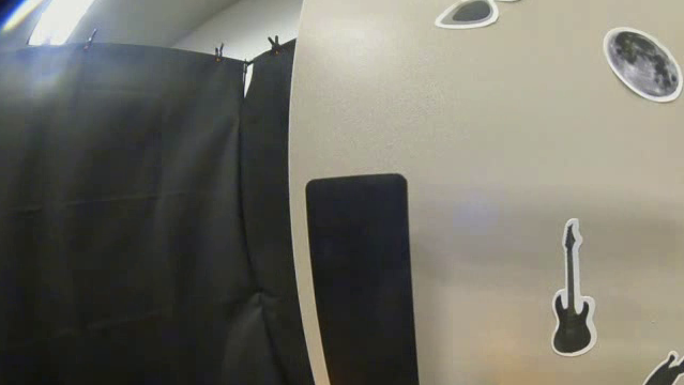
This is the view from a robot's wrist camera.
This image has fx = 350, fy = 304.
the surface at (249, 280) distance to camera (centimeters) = 88.2
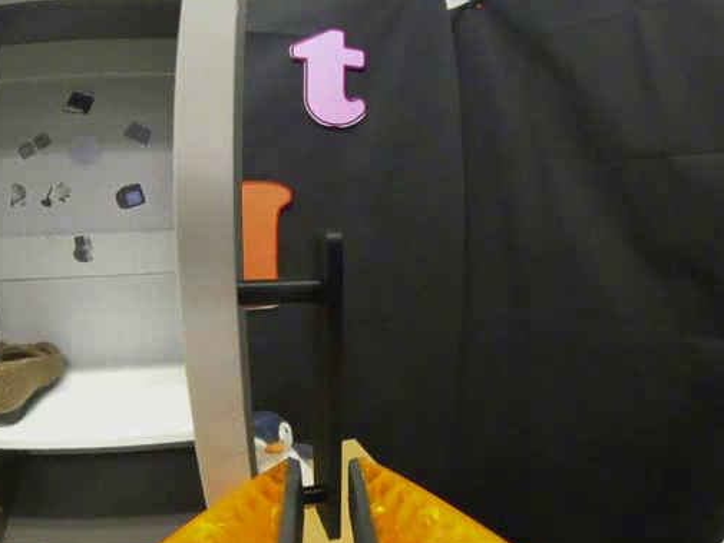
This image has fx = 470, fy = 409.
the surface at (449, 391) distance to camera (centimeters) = 102.9
